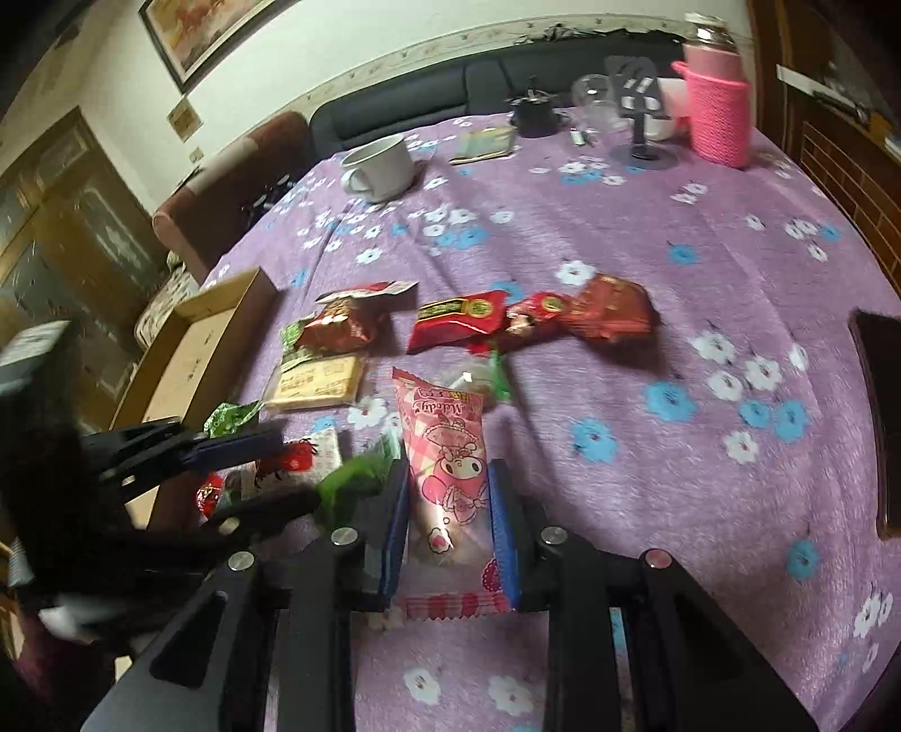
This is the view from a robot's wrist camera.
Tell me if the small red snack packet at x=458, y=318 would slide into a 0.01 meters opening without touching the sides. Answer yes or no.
No.
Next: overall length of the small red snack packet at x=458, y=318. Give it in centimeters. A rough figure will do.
That's around 6 centimeters.
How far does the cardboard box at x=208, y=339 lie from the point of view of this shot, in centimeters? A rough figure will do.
The cardboard box at x=208, y=339 sits about 34 centimeters away.
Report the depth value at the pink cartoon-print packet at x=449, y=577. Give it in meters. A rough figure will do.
Looks like 0.09 meters.
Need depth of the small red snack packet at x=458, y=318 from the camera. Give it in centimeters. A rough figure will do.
20 centimeters from the camera.
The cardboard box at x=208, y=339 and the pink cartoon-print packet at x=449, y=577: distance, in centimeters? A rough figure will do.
That's roughly 39 centimeters.
